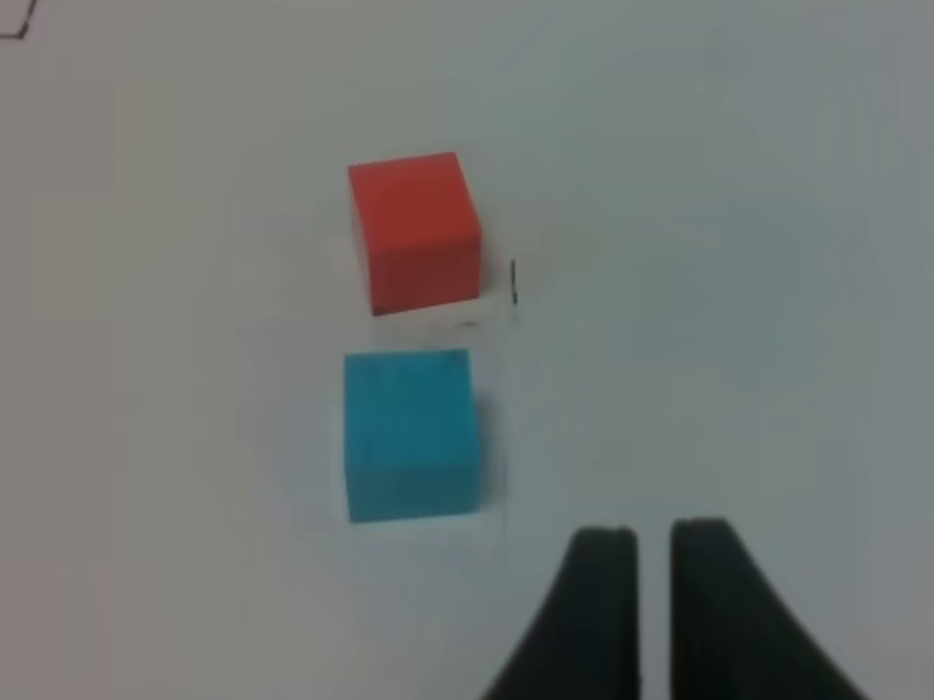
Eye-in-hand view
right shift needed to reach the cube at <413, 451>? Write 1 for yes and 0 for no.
0
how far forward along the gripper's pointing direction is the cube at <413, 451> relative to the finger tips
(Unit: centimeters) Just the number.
21.1
